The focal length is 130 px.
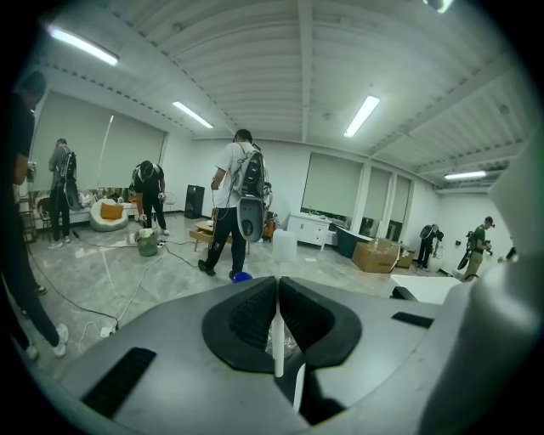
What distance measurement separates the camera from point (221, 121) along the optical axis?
2.540 meters

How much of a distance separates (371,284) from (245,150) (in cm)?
266.1

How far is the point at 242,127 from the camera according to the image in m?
3.132

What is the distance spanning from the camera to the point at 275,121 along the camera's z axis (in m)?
2.616

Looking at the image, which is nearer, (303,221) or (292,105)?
(292,105)

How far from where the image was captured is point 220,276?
1.469m

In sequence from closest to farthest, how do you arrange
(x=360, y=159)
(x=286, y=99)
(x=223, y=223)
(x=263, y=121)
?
(x=223, y=223), (x=286, y=99), (x=263, y=121), (x=360, y=159)

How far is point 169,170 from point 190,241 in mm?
2793

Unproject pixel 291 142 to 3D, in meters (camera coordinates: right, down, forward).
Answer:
(0.478, -2.110, 3.374)

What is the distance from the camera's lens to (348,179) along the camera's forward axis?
10.832ft

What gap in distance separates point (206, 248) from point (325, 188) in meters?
3.239

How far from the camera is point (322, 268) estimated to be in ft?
7.082

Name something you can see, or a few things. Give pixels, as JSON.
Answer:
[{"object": "toothbrush", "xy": [278, 339]}]

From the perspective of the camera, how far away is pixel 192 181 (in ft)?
12.881

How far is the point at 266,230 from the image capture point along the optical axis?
2945mm

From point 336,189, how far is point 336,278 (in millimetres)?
2454

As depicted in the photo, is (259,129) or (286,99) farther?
(259,129)

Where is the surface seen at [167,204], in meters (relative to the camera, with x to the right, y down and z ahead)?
(-3.275, -0.345, 3.238)
